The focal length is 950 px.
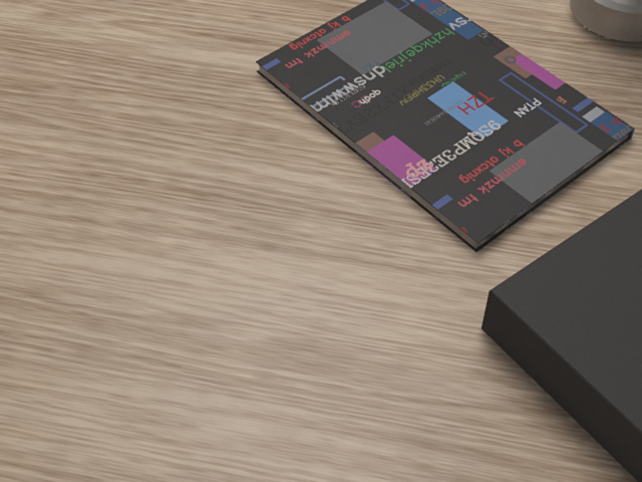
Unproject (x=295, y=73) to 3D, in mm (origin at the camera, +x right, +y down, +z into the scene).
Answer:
(-19, -127, 724)

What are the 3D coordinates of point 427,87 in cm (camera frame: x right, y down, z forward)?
(8.0, -11.4, 71.3)

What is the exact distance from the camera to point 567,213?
64.8 cm

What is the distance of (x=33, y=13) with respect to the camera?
79.2 centimetres

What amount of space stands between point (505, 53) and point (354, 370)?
0.301 m

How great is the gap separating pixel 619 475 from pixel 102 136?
42.2 cm

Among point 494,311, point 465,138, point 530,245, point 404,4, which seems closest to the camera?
point 494,311

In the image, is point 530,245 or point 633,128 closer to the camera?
point 530,245

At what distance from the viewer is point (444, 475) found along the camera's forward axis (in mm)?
530

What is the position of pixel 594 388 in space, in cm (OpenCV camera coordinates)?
(14.8, 8.0, 51.6)

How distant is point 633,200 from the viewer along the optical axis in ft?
1.967

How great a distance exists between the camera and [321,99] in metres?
0.706

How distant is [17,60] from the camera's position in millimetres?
754

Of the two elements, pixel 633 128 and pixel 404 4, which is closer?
pixel 633 128

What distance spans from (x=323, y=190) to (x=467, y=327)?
0.478 ft

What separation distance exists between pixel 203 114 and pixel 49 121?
0.114m

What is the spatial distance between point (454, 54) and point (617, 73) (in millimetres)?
126

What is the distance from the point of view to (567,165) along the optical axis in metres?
0.661

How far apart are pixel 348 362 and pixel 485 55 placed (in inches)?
11.38

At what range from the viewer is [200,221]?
0.648 metres

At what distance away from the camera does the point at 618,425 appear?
0.514 m

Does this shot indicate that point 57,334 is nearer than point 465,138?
Yes

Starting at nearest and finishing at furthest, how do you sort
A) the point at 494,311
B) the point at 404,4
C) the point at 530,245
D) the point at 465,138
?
the point at 494,311
the point at 530,245
the point at 465,138
the point at 404,4
